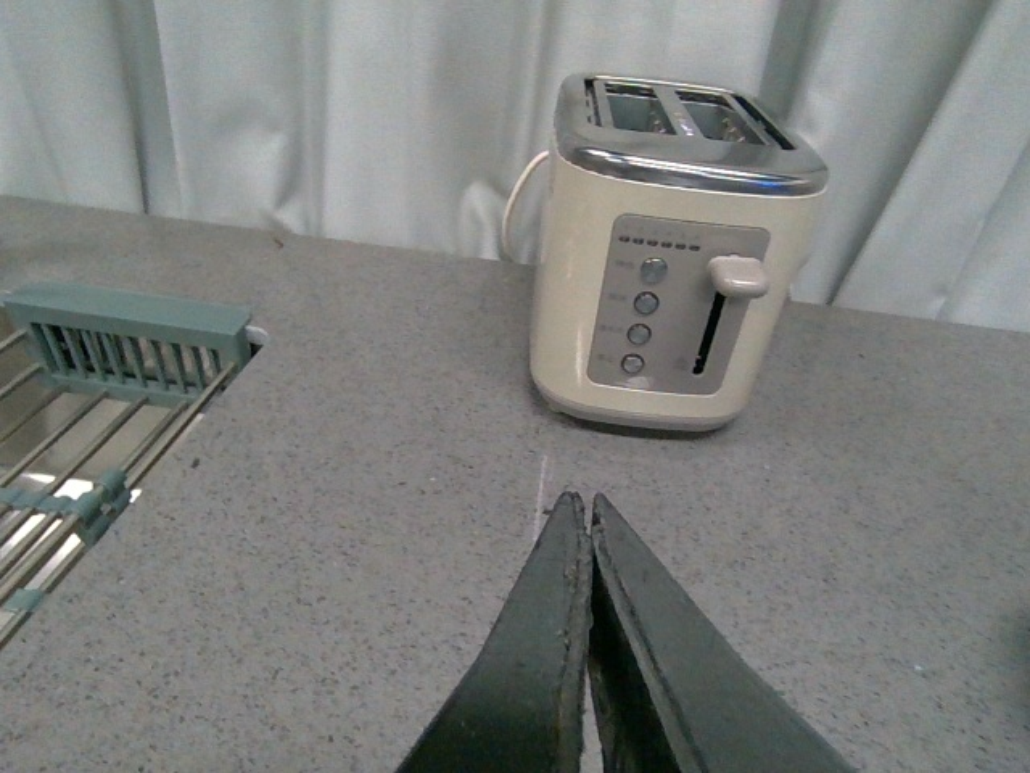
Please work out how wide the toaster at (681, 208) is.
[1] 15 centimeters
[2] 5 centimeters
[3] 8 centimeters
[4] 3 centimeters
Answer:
[1] 15 centimeters
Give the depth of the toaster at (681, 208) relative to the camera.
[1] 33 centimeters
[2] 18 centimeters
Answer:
[1] 33 centimeters
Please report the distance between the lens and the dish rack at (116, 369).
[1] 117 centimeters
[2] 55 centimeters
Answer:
[2] 55 centimeters
